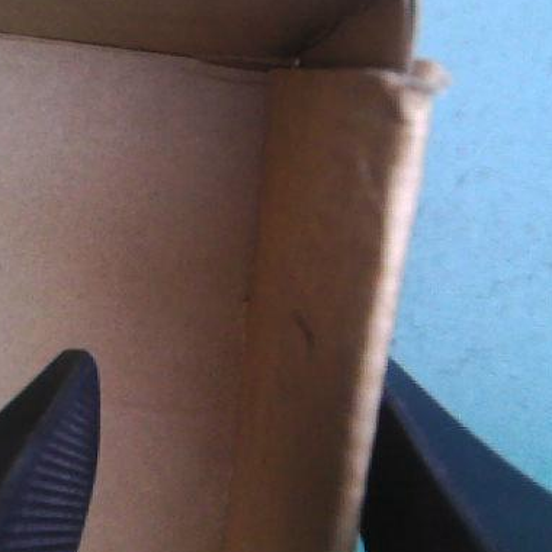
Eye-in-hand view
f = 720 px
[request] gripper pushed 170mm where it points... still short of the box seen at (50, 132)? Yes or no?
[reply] No.
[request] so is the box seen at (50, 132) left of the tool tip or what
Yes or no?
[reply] Yes.
